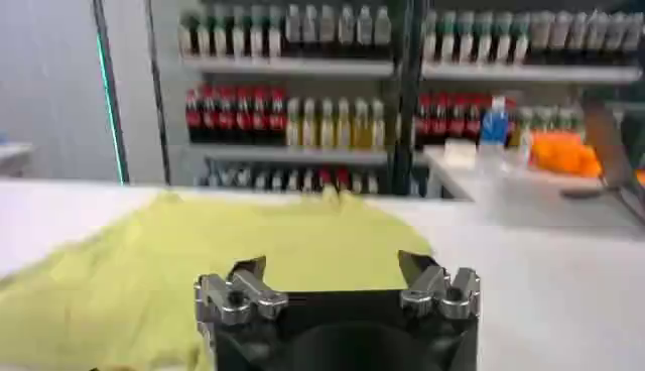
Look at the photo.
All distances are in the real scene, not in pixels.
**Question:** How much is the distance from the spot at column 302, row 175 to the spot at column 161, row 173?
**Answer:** Approx. 117.6 centimeters.

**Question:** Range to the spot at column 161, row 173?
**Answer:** Approx. 212.5 centimeters.

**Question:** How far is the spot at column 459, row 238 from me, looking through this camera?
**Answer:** Approx. 45.2 centimeters.

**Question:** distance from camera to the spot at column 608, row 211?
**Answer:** Approx. 55.1 centimeters.

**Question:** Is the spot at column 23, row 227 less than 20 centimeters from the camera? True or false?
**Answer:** False.

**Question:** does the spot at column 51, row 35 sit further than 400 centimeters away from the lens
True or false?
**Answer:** False.

